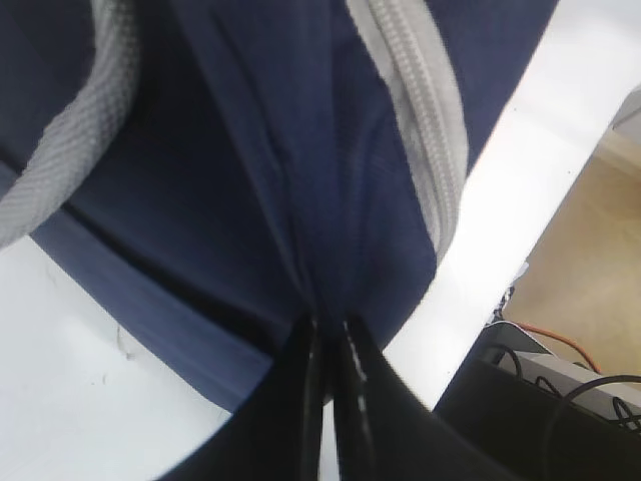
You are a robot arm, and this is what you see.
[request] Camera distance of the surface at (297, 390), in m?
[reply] 0.084 m
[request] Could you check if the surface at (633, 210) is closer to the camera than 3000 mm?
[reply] Yes
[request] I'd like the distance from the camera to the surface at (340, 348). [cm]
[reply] 10.1 cm
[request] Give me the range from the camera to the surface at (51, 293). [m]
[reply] 0.271 m
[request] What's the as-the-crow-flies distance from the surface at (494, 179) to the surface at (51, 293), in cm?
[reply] 27.3 cm
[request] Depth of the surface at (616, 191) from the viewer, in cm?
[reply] 123.1 cm
